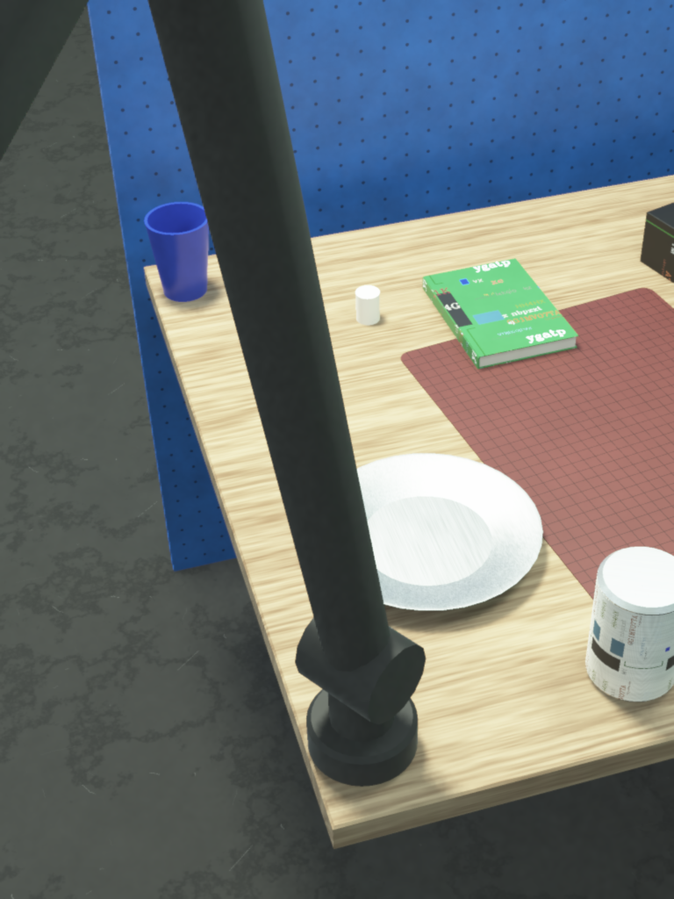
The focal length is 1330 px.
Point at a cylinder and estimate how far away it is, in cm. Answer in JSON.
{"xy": [368, 305], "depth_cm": 148.5}
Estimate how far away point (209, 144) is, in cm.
63.0
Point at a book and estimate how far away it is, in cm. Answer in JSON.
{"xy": [498, 312], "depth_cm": 148.3}
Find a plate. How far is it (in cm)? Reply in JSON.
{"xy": [447, 530], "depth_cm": 123.0}
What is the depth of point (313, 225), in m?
1.769
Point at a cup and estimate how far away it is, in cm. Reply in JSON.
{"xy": [180, 248], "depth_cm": 149.5}
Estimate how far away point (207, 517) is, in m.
2.034
